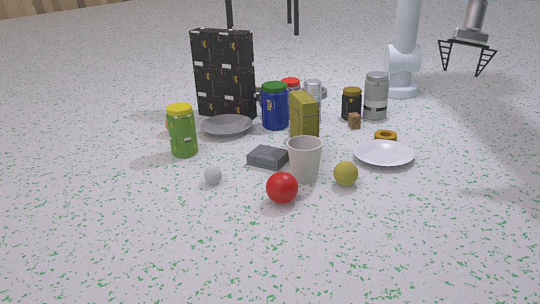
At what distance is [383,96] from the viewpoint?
1.307m

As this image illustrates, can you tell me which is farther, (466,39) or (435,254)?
(466,39)

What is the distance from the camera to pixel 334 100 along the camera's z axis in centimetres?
152.2

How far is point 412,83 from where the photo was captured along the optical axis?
1.544m

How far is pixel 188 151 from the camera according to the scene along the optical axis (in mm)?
1154

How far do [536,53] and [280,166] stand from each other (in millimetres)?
1529

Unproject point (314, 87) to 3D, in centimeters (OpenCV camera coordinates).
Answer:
(12.9, -18.7, 127.3)

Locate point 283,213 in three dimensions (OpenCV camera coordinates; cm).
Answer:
(2.9, 13.0, 91.8)

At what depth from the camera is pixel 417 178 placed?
102.7 cm

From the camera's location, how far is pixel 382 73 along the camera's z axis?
1.314 meters

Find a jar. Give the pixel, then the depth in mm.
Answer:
[275, 105], 1265 mm

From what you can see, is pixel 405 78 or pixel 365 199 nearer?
pixel 365 199

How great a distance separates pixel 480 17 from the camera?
95.3 centimetres

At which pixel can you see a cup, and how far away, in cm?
(305, 158), 97.9 cm

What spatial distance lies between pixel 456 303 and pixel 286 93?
75.4cm

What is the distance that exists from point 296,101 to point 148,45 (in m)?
1.628

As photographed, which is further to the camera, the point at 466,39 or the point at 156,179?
the point at 156,179

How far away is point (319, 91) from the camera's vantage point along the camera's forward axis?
128.5 centimetres

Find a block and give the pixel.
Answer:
[354,120]

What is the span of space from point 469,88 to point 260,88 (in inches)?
29.58

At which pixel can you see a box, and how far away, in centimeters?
(223, 71), 133.1 centimeters
